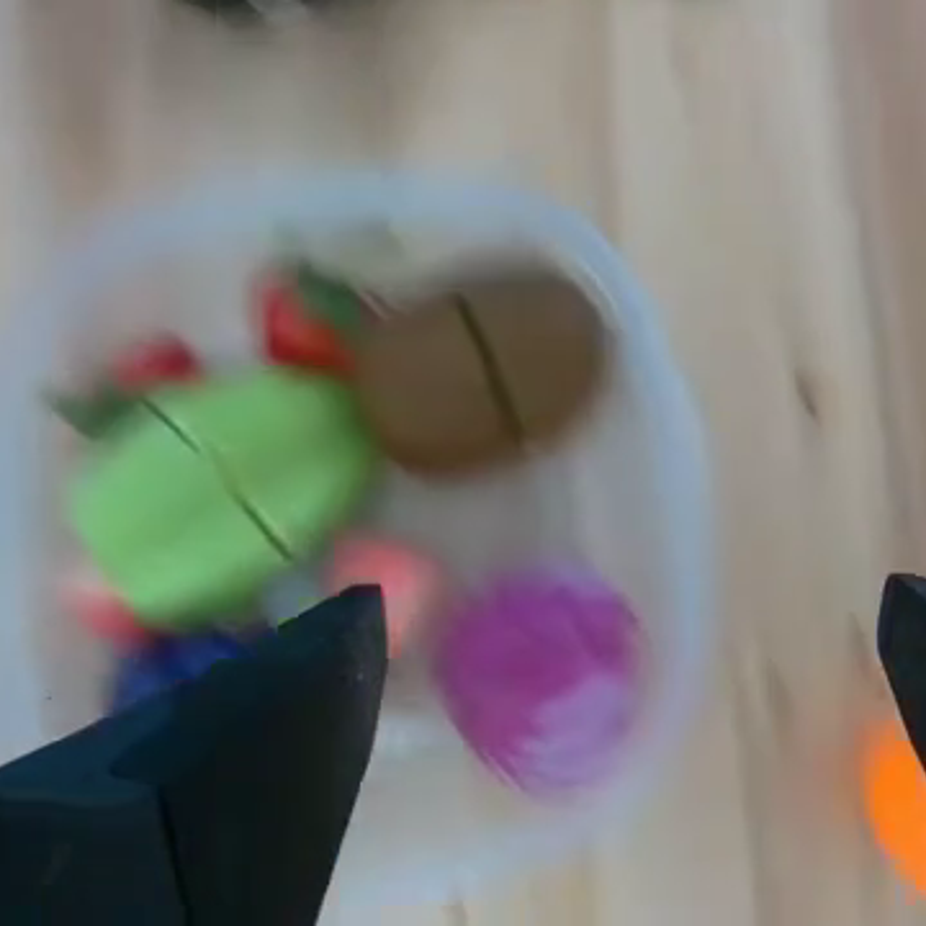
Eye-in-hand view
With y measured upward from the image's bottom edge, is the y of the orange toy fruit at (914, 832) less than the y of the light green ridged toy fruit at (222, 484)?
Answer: yes
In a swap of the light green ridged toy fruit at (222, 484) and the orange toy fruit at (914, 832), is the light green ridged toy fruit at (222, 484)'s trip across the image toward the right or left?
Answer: right
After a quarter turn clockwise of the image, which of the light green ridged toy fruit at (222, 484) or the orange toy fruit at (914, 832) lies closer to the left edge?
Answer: the orange toy fruit
